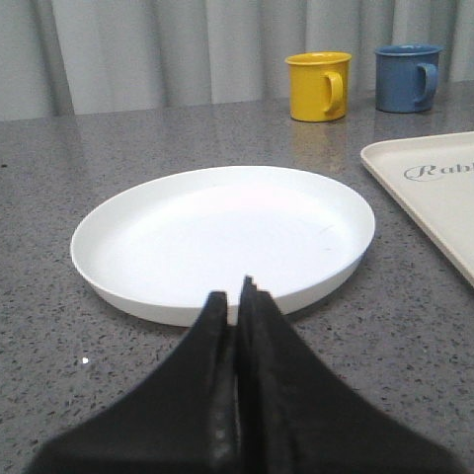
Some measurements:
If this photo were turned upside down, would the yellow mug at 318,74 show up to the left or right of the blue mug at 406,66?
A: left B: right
B
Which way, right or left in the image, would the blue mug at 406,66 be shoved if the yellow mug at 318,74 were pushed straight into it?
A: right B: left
A
